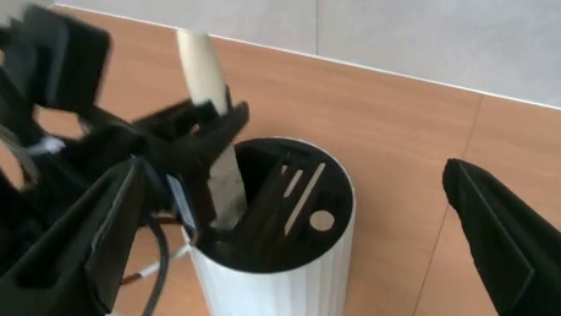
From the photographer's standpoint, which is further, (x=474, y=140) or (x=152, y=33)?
(x=152, y=33)

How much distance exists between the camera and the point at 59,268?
3.09 inches

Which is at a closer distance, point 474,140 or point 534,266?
point 534,266

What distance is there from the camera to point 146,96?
815 mm

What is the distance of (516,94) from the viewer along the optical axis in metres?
0.72

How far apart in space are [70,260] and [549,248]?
10.2 centimetres

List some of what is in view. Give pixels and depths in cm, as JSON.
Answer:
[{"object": "cream-handled knife", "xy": [203, 69], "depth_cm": 30.5}]

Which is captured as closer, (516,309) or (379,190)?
(516,309)

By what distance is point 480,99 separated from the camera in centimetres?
73.0

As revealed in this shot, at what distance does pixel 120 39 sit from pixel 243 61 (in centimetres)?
34.4

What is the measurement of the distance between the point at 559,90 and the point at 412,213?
0.36 m

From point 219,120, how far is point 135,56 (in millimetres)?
706

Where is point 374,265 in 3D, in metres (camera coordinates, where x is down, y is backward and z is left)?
(0.138, -0.510, -0.120)

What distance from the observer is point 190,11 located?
0.93 metres

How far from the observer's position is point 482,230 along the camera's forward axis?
10.3 cm

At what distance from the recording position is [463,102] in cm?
72.7

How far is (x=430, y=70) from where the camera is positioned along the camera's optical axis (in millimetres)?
762

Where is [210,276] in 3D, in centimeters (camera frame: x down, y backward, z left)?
(9.7, -31.9, 5.7)
